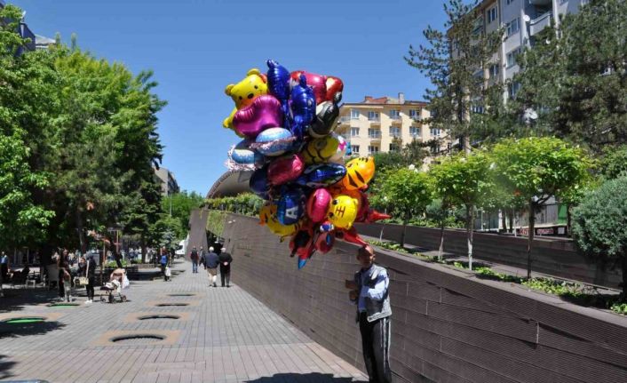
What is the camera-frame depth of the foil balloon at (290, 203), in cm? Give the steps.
Edge pixels: (290, 186), (290, 224)
Real size parallel to the image plane ≈ 39.0 cm
Apparent size = 224 - 186 = 38 px
Focal length ≈ 570 px
Depth = focal length · real size / apparent size = 570 · 39.0 / 38 = 585.0 cm
